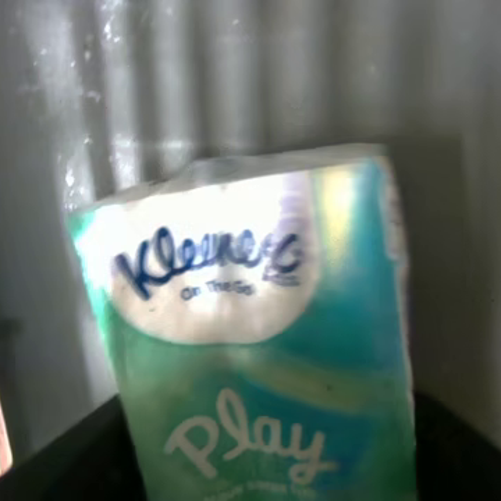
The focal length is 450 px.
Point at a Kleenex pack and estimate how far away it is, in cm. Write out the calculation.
Location: (244, 259)
Endpoints: (107, 351), (404, 319)
Size in pixels = sqrt((404 - 107)^2 + (351 - 319)^2) = 299 px
True size: about 4.5 cm
Depth = focal length * true size / size in pixels = 450 * 4.5 / 299 = 6.8 cm
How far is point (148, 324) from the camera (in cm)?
6.6
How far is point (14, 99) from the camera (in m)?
0.091
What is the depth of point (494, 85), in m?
0.080
